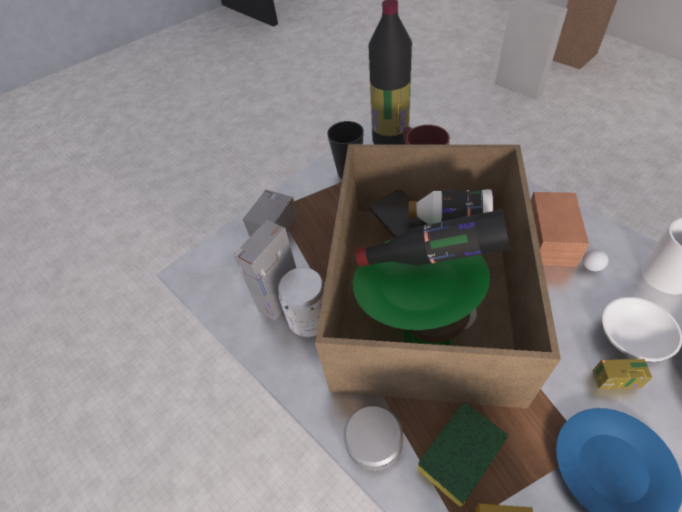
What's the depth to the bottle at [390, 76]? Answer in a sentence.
In camera coordinates, the bottle at [390, 76] has a depth of 91.6 centimeters.
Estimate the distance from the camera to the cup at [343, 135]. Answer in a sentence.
The distance between the lens and the cup at [343, 135] is 98.3 centimeters.
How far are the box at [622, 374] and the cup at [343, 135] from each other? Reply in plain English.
Straight-line distance, the box at [622, 374] to the cup at [343, 135]: 67.9 centimeters.
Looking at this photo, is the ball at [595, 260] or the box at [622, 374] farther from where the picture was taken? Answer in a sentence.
Of the ball at [595, 260] and the box at [622, 374], the one farther from the camera is the ball.
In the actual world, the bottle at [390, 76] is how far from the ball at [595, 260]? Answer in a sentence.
The actual distance between the bottle at [390, 76] and the ball at [595, 260] is close to 52.4 centimeters.
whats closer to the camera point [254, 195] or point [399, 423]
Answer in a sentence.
Of point [399, 423] and point [254, 195], the one nearer the lens is point [399, 423].
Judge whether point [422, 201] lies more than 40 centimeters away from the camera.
Yes
